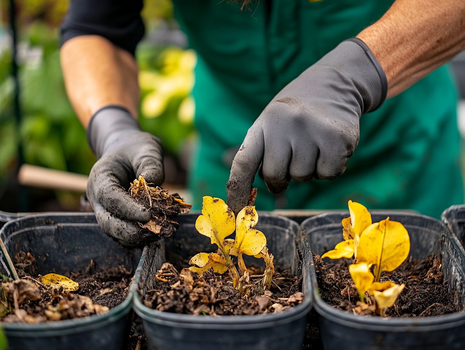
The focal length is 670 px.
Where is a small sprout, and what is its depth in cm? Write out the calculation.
Position in the image: (228, 247)
Endpoints: (204, 197), (264, 288)
Size in pixels = sqrt((264 - 204)^2 + (288 - 197)^2) = 109 px
Physical size: about 10.3 cm
Distance from the camera = focal length * physical size / size in pixels = 670 * 10.3 / 109 = 63.3 cm
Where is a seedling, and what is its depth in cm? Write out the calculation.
Position in the image: (372, 254)
Endpoints: (358, 203), (384, 313)
Size in pixels = sqrt((384 - 358)^2 + (313 - 203)^2) = 113 px
Physical size: about 9.9 cm
Distance from the camera = focal length * physical size / size in pixels = 670 * 9.9 / 113 = 58.7 cm
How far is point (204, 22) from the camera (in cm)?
97.6
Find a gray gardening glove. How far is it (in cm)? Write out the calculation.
Position in the image: (310, 123)
Endpoints: (229, 205), (374, 57)
Size in pixels = sqrt((374 - 229)^2 + (205 - 57)^2) = 207 px
Physical size: about 21.4 cm
Distance from the camera = focal length * physical size / size in pixels = 670 * 21.4 / 207 = 69.3 cm
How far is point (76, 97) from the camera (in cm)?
94.3
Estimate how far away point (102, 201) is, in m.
0.705
